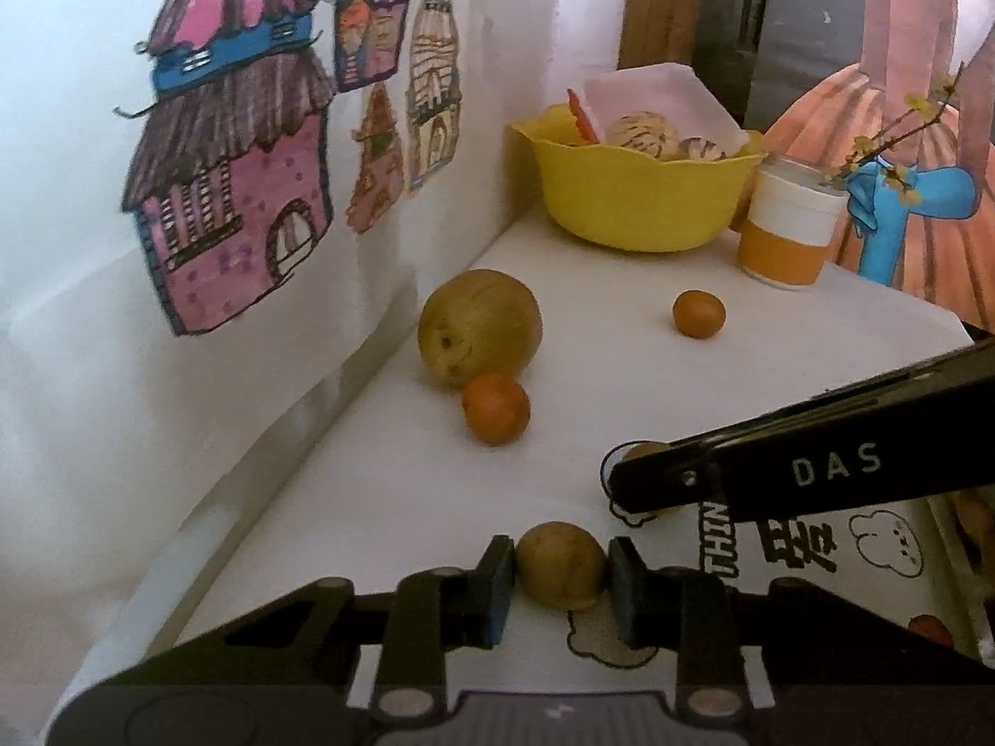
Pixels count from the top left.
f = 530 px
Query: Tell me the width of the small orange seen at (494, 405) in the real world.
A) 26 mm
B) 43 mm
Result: A
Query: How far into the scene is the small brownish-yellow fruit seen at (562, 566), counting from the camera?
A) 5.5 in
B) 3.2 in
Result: A
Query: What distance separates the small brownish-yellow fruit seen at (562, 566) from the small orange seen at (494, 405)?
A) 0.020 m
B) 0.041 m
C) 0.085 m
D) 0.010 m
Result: C
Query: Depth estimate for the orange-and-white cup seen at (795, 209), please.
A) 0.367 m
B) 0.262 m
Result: A
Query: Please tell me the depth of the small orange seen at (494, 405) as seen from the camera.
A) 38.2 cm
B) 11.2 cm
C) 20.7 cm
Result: C
